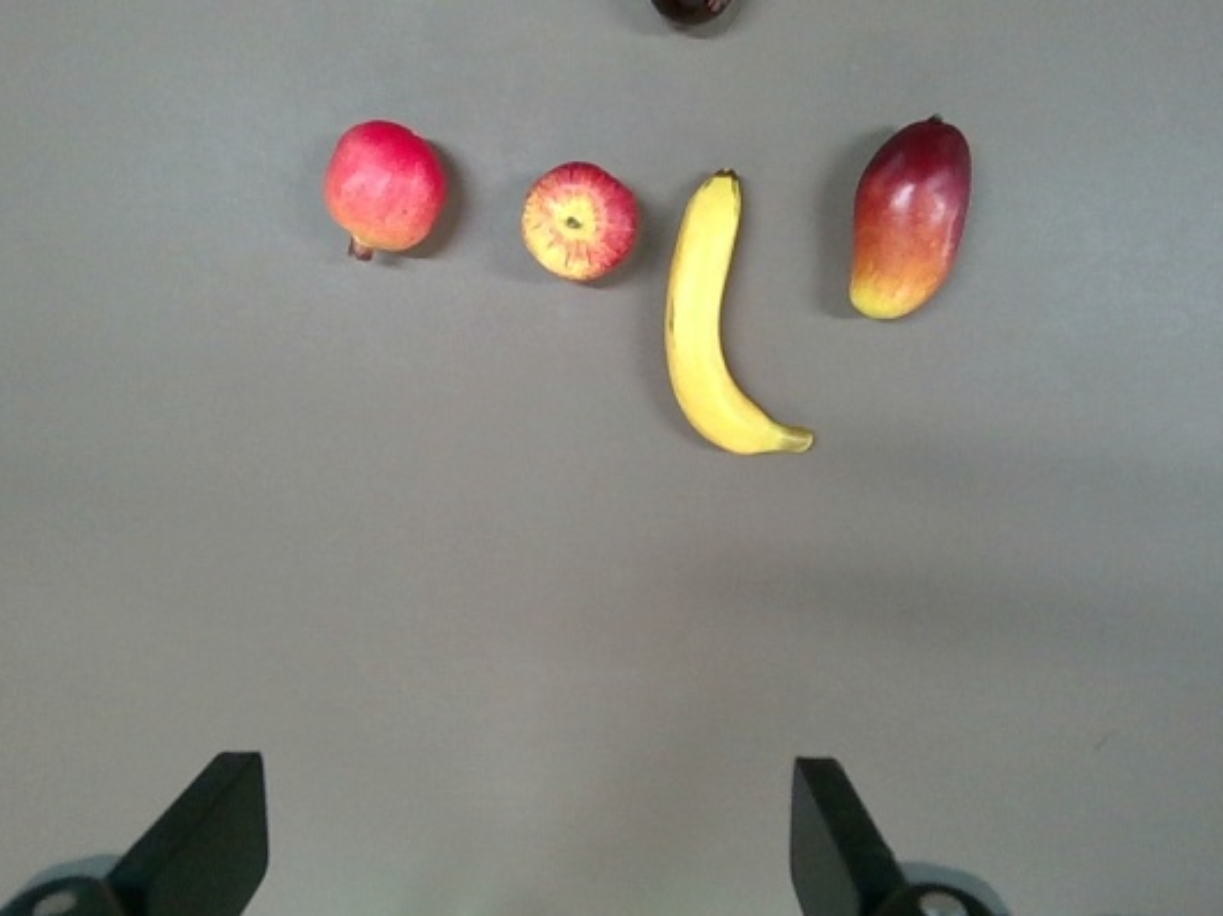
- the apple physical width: 7.2 cm
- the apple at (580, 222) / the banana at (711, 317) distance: 10.6 cm
